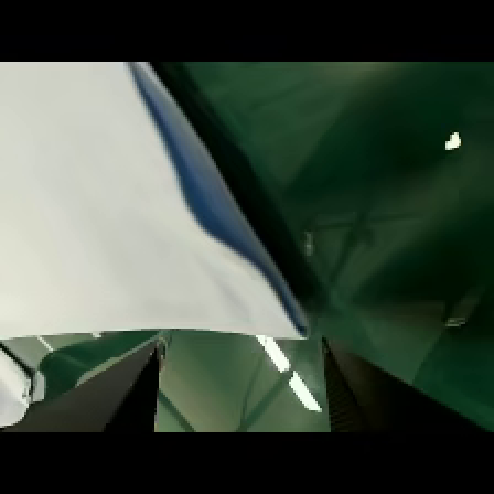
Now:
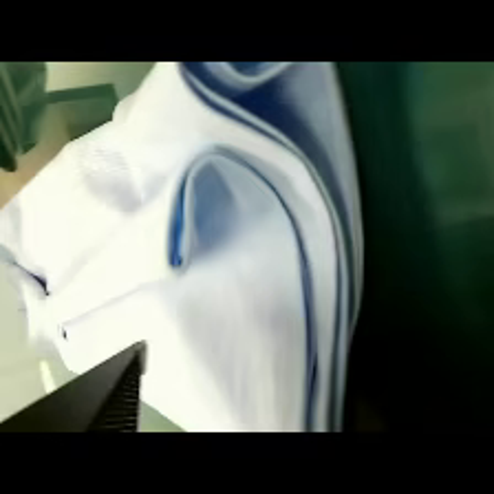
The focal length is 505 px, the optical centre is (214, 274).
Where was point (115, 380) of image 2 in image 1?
on the gripper
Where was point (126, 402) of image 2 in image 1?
on the gripper
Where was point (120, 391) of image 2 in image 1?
on the gripper
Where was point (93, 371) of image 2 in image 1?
on the gripper
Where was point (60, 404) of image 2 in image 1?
on the gripper
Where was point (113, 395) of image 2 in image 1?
on the gripper
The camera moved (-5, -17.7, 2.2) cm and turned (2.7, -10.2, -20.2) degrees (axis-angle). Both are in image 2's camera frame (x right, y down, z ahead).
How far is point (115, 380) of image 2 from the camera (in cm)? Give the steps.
In image 1: it moves with the camera, so can't triangulate
Depth ≈ 12.9 cm
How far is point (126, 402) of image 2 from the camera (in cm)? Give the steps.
In image 1: it moves with the camera, so can't triangulate
Depth ≈ 13.8 cm
